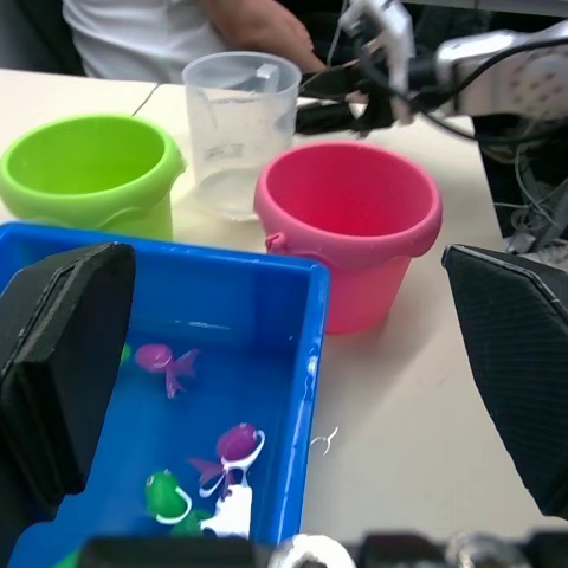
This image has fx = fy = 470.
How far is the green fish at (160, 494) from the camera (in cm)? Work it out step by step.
Real size ~ 2.5 cm
Edges: (148, 478), (180, 520)
Size in pixels = sqrt((180 - 148)**2 + (520 - 478)**2) = 53 px
Distance = focal length * real size / size in pixels = 470 * 2.5 / 53 = 22.2 cm
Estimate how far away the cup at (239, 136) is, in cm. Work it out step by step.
Real size ~ 8.7 cm
Edges: (191, 136), (292, 136)
Size in pixels = 292 - 191 = 101 px
Distance = focal length * real size / size in pixels = 470 * 8.7 / 101 = 40.5 cm
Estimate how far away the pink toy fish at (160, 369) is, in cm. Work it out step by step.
Real size ~ 3.2 cm
Edges: (141, 367), (194, 375)
Size in pixels = sqrt((194 - 141)**2 + (375 - 367)**2) = 54 px
Distance = focal length * real size / size in pixels = 470 * 3.2 / 54 = 27.9 cm
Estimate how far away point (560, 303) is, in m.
0.066
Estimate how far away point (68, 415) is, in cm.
6.4
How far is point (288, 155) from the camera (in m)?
0.313
